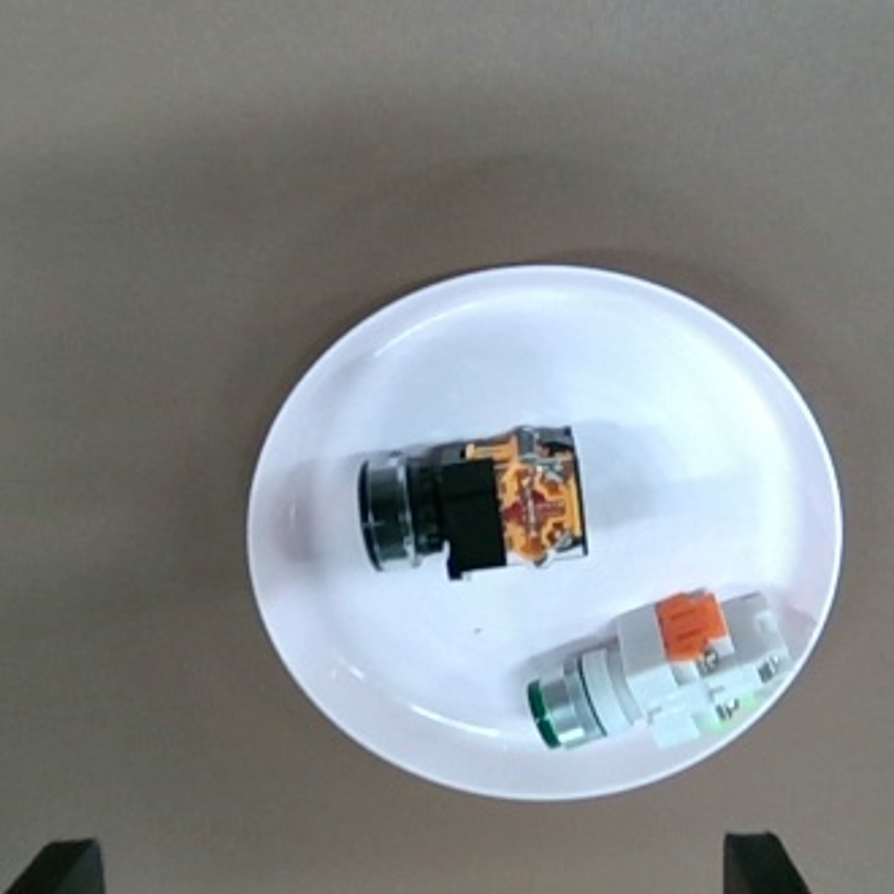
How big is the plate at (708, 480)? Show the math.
Actual size ~ 18.5 cm
Opposite edges: (247, 532), (841, 532)
Apparent size = 841 - 247 = 594 px
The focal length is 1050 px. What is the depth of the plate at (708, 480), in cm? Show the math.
Distance from the camera = focal length * actual size / apparent size = 1050 * 18.5 / 594 = 32.7 cm
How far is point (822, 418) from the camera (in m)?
0.327
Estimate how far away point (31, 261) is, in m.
0.317
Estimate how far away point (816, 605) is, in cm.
33.1
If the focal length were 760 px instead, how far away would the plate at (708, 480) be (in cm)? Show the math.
Distance from the camera = focal length * actual size / apparent size = 760 * 18.5 / 594 = 23.7 cm
